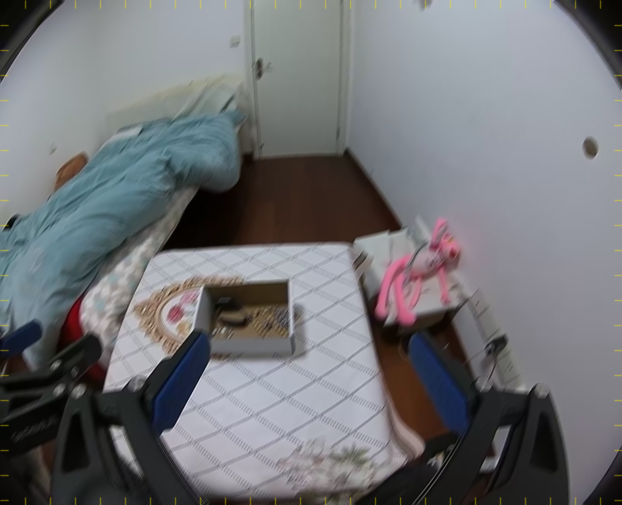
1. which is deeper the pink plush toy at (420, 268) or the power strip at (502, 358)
The pink plush toy.
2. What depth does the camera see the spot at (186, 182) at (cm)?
~87.5 centimeters.
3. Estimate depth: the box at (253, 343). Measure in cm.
~38.2 centimeters.
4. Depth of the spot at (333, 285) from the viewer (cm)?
~53.3 centimeters.
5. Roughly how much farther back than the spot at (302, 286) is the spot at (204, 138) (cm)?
~64.3 centimeters.
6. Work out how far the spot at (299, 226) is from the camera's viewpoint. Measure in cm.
~142.2 centimeters.
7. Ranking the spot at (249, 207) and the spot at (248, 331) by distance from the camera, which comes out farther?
The spot at (249, 207).
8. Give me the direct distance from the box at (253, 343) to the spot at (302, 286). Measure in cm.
~18.9 centimeters.
